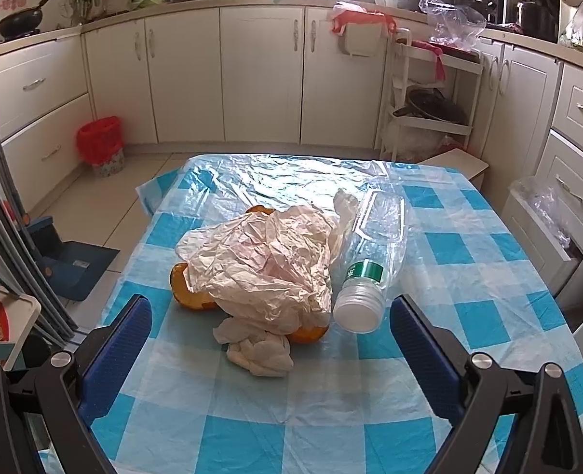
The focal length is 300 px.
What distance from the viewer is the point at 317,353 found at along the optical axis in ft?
0.749

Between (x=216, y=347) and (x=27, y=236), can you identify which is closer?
(x=216, y=347)

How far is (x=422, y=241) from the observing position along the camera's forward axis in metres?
0.342

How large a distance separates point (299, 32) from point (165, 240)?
1147mm

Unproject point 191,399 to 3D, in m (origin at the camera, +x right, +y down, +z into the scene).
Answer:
(-0.071, 0.121, 0.186)

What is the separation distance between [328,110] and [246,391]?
1.293m

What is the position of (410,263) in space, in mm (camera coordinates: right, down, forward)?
(133, 31, 313)

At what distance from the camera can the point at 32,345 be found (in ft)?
1.074

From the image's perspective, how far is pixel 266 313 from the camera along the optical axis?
21.3cm

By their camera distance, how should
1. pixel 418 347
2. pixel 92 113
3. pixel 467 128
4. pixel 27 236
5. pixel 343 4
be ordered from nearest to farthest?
pixel 418 347, pixel 27 236, pixel 343 4, pixel 467 128, pixel 92 113

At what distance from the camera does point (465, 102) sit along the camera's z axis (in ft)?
3.482

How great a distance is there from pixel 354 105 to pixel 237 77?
1.794 ft

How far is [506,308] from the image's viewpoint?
10.11 inches

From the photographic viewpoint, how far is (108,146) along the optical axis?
46.15 inches

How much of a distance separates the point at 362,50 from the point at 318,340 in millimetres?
1159

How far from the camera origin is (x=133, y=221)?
1010 millimetres

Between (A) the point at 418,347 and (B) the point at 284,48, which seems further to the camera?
(B) the point at 284,48

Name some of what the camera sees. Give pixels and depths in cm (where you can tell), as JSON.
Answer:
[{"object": "dustpan", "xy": [71, 257], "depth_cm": 80.0}, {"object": "red-lined bin", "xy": [101, 146], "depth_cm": 114.5}, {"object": "blue-checked table", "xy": [271, 431], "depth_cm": 17.4}, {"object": "crumpled pale plastic bag", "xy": [266, 261], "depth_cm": 24.9}, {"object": "white tissue wad", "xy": [259, 347], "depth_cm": 21.0}, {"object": "crushed clear bottle", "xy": [372, 252]}]
